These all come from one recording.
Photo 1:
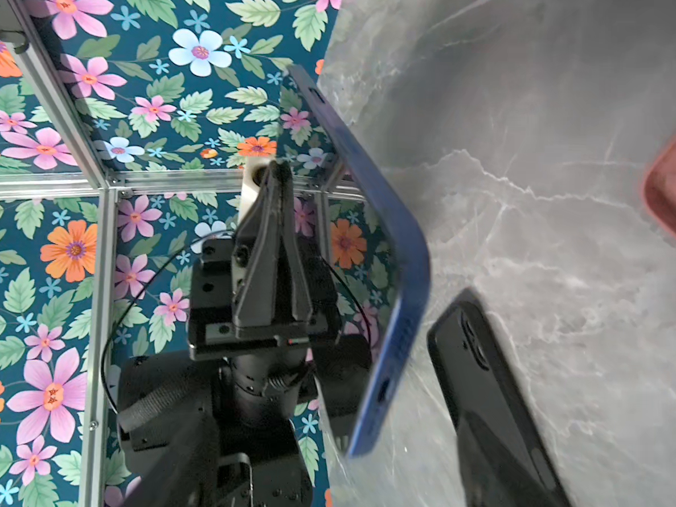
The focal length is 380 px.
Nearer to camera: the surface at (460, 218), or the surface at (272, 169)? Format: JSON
{"value": "surface at (272, 169)"}

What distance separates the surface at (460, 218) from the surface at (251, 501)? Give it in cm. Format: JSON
{"value_cm": 24.1}

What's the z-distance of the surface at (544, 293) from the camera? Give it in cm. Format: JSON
{"value_cm": 21.6}

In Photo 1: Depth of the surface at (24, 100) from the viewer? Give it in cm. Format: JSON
{"value_cm": 57.7}

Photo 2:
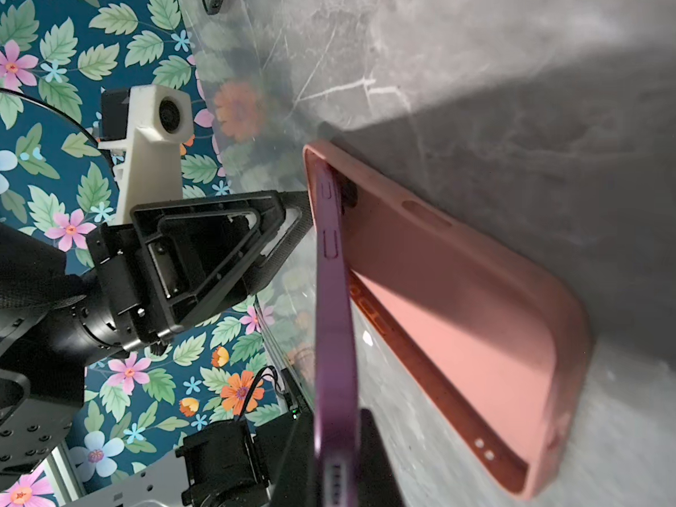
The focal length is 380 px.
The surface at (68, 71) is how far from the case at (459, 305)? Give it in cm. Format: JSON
{"value_cm": 73.3}

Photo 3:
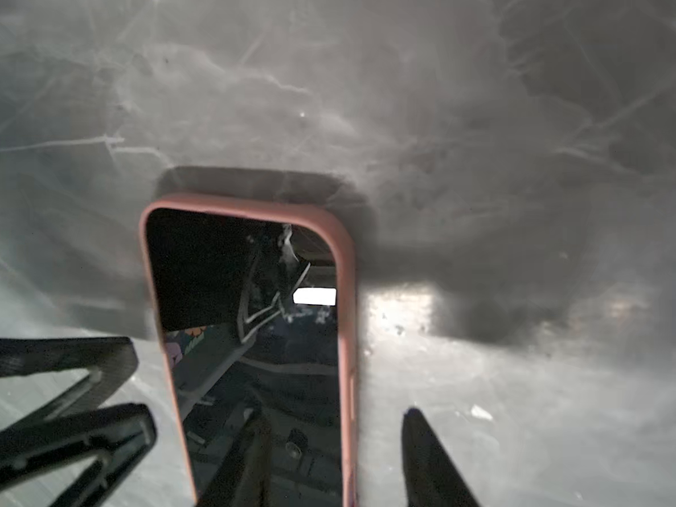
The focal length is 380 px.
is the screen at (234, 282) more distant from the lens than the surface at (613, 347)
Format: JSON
{"value": true}

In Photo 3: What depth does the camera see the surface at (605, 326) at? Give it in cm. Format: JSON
{"value_cm": 10.0}

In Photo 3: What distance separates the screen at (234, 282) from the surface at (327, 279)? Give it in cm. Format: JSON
{"value_cm": 3.3}

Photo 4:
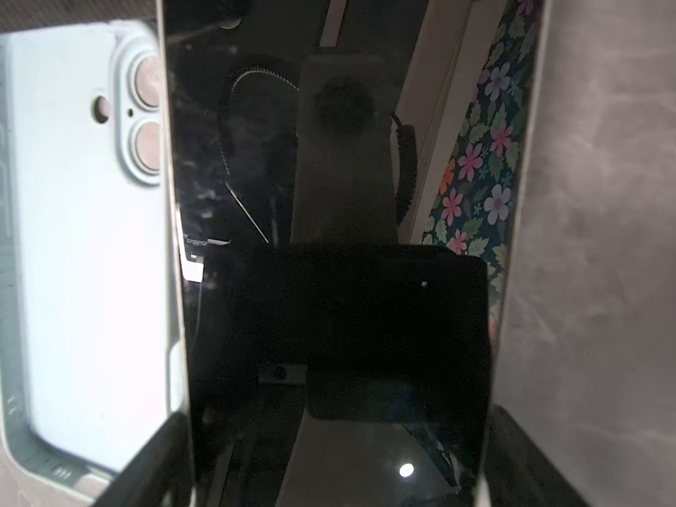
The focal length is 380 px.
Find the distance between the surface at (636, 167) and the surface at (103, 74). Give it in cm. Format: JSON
{"value_cm": 14.5}

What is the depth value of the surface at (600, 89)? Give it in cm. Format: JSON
{"value_cm": 8.2}

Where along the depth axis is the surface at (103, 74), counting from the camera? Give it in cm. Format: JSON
{"value_cm": 11.2}

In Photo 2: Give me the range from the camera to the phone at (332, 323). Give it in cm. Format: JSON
{"value_cm": 8.2}

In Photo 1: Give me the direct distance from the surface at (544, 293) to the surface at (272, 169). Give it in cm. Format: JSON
{"value_cm": 16.0}

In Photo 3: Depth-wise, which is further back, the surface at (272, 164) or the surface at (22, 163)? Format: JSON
{"value": "surface at (22, 163)"}

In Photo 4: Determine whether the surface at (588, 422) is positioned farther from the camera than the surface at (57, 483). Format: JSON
{"value": false}

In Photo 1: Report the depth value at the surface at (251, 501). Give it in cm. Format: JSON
{"value_cm": 29.1}

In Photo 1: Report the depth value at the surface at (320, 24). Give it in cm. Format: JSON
{"value_cm": 53.7}

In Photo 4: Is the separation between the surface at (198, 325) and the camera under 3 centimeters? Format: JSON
{"value": false}

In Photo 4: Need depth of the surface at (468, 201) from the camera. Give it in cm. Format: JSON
{"value_cm": 8.7}

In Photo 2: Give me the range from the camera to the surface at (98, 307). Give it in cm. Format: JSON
{"value_cm": 23.7}

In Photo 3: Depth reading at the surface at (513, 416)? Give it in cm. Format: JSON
{"value_cm": 12.0}

